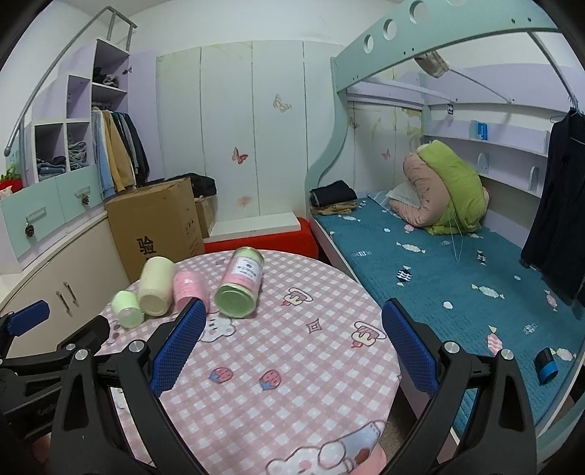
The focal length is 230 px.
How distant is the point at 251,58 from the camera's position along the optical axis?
4.221 ft

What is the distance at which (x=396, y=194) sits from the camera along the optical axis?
1.506 meters

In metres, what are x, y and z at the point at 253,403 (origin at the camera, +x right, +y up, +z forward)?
(-0.047, -0.196, 0.211)

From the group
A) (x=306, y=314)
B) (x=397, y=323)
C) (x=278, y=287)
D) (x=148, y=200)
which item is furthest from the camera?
(x=148, y=200)

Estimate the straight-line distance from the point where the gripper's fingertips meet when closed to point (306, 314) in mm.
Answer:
244

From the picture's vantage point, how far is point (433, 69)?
61.8cm

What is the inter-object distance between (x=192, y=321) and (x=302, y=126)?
173.4 cm

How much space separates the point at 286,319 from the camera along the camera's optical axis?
346 mm

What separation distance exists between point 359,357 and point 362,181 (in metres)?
1.762

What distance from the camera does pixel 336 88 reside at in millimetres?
1441

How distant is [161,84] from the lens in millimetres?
1221

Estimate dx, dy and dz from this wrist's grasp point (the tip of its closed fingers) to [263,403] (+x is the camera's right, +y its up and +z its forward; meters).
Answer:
(-0.036, -0.159, 0.082)

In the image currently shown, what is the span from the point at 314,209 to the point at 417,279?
0.960 meters

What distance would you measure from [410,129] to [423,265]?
4.643 ft

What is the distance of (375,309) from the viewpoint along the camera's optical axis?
34.5 centimetres

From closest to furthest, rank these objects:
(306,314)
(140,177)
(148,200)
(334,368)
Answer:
(334,368) → (306,314) → (148,200) → (140,177)

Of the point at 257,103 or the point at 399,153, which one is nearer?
the point at 257,103

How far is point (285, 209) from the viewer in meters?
1.832

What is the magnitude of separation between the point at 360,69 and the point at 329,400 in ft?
4.840

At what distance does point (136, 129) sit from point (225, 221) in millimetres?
1057

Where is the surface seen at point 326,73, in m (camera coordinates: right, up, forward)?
(0.262, 1.291, 1.417)

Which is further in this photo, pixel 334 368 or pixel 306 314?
pixel 306 314

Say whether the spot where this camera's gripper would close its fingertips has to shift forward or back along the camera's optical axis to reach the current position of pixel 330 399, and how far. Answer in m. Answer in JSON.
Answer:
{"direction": "forward", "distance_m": 0.082}

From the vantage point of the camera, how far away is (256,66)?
4.348ft

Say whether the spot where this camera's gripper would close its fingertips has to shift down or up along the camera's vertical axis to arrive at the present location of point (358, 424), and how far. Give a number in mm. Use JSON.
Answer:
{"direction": "down", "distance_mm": 167}

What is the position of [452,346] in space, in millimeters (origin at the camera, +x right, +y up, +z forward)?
(61, -42, 63)

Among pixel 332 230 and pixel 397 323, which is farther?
pixel 332 230
